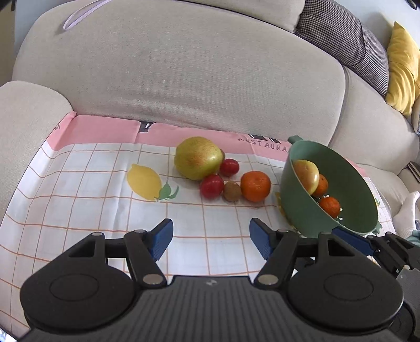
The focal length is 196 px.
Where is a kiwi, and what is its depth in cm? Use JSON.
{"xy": [232, 191], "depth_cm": 27.2}
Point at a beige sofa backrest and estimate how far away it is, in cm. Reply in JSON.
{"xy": [183, 70], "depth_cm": 36.7}
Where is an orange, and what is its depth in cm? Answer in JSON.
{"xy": [255, 185], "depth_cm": 26.8}
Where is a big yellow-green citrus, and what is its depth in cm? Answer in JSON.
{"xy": [197, 158], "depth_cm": 25.9}
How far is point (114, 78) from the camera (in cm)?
34.6
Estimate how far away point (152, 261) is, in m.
0.071
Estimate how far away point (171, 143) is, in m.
0.343
